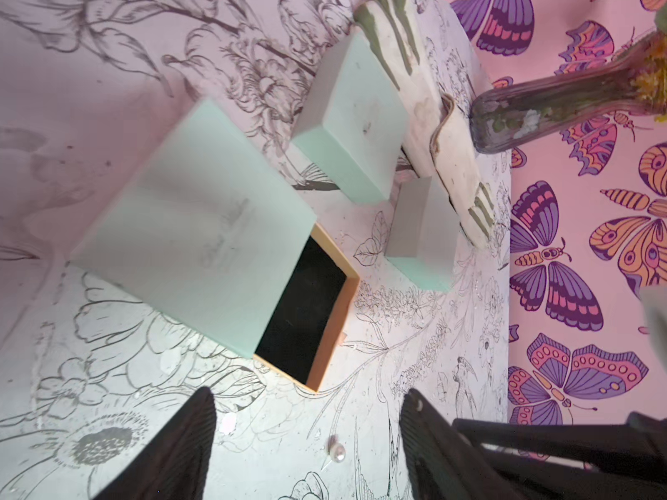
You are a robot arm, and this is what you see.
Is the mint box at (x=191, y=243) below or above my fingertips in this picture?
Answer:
Above.
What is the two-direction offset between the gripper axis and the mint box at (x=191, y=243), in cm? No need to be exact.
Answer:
Left by 5 centimetres, then up by 3 centimetres.
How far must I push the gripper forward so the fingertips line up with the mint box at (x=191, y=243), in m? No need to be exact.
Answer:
About 0.05 metres.
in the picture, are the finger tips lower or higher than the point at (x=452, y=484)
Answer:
Higher.
